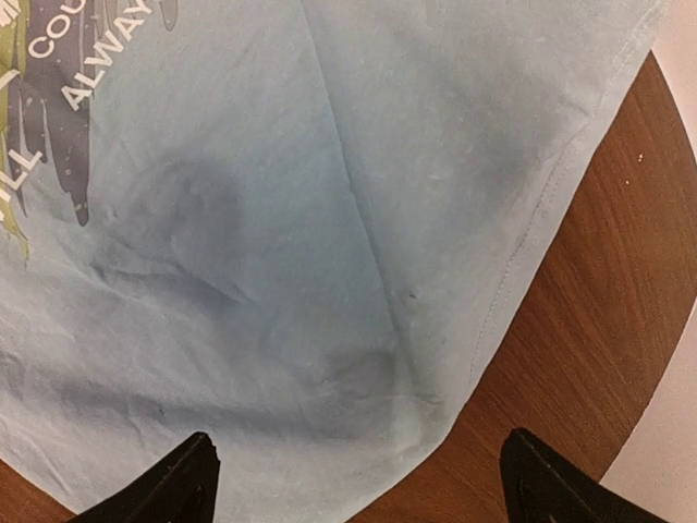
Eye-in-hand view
farther from camera: the spot at pixel (640,294) or the spot at pixel (81,353)? spot at pixel (640,294)
Give me the range from the camera to the spot at pixel (107,394). (Unit: cm) 12.1
I need to know: is the spot at pixel (426,228) over 6.8 centimeters from the camera? yes
how far away is the spot at pixel (305,340) from the camera in this shot
(Unit: cm) 14.7
Is the spot at pixel (399,49) nearer than 7.5 centimeters to the camera or not? no
What's the length of the vector from the spot at pixel (640,294) to the spot at pixel (426,228)? (Unit: cm) 23.5
